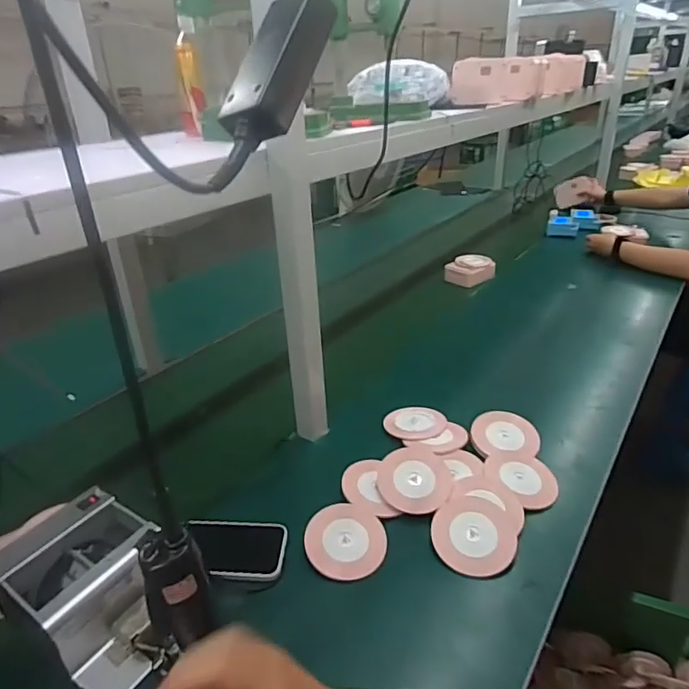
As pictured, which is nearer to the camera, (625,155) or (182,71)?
(182,71)

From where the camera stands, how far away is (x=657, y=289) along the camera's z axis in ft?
4.566

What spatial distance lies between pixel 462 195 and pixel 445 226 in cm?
42.3

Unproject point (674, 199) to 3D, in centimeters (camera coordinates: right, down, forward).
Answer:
(97.6, -43.0, 153.1)

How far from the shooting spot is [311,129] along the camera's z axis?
2.414 feet

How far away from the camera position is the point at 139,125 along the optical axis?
4.925ft

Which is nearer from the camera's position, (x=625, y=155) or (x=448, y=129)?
(x=448, y=129)

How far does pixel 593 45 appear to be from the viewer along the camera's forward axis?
177.1cm

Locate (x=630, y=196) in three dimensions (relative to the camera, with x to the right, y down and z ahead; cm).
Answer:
(89.6, -46.3, 162.0)

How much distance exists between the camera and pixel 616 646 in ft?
3.133

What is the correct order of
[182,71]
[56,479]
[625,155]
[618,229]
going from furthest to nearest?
[625,155], [618,229], [56,479], [182,71]

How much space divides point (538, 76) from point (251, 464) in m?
1.150

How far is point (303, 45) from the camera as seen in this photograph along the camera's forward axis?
354 millimetres

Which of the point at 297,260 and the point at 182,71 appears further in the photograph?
the point at 182,71

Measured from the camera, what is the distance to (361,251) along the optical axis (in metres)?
2.150

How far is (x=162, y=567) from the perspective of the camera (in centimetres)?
34.0

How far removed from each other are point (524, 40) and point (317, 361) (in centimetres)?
177.5

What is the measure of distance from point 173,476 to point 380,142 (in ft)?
1.903

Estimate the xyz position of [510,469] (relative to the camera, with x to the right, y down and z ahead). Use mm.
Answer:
(233, 177, 726)

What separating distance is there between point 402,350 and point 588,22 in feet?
4.848

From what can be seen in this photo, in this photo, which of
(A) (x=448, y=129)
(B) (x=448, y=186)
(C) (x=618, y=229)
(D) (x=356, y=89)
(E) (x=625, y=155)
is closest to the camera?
(A) (x=448, y=129)

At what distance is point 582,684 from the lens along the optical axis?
35.34 inches

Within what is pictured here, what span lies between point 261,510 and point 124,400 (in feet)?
1.567
